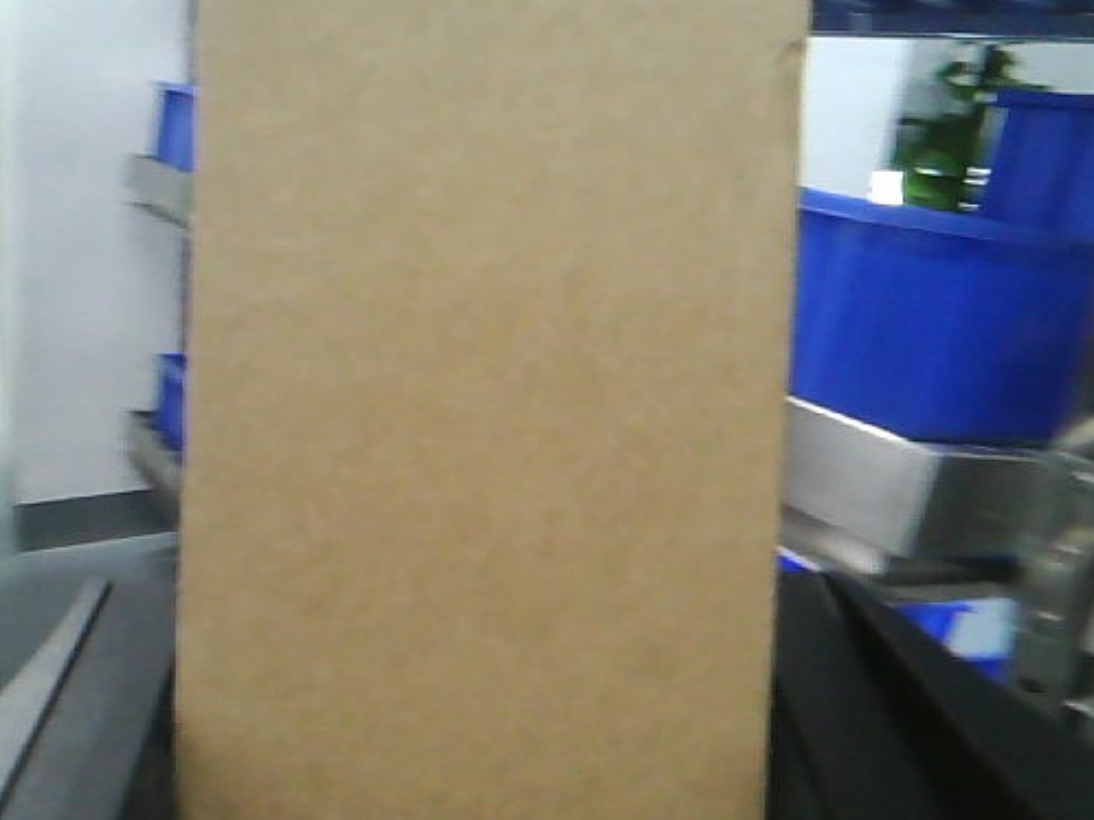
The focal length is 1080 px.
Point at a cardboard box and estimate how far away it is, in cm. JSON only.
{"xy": [484, 390], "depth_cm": 9.5}
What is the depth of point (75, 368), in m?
2.36
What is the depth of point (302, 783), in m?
0.10
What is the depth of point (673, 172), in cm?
8.8
